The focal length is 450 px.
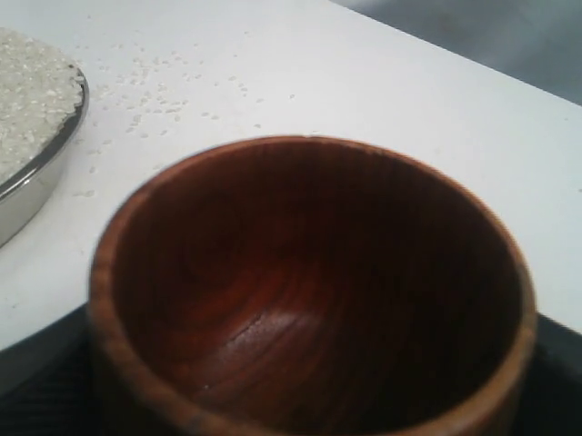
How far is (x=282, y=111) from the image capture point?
29.0 centimetres

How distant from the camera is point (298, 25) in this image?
1.338 feet

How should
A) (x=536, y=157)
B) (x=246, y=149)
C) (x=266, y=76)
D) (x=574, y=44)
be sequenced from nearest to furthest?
1. (x=246, y=149)
2. (x=536, y=157)
3. (x=266, y=76)
4. (x=574, y=44)

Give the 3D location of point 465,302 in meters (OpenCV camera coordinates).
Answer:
(0.038, 0.023, 0.099)

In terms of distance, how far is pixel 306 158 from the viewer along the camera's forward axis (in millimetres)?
114

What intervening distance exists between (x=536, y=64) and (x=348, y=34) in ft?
0.943

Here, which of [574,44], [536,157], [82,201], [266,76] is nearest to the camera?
[82,201]

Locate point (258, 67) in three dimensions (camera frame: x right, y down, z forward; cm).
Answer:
(-2.4, -9.9, 33.7)

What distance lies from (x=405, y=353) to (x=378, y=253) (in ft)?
0.085

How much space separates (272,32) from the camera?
1.290 ft

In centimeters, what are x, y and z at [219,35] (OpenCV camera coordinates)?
(-6.0, -13.8, 37.9)

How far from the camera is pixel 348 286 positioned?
0.415ft

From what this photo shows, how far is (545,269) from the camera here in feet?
0.643

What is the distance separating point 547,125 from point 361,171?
0.232 metres

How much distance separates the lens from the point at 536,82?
55.4 cm

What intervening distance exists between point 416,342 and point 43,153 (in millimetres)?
158

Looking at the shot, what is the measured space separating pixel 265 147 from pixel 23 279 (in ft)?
0.414

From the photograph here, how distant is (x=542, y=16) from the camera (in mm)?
523

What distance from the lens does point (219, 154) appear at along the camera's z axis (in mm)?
105

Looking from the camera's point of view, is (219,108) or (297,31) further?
(297,31)

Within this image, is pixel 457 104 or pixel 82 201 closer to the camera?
pixel 82 201

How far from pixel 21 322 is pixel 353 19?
375 millimetres

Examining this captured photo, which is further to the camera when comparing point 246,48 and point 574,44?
point 574,44
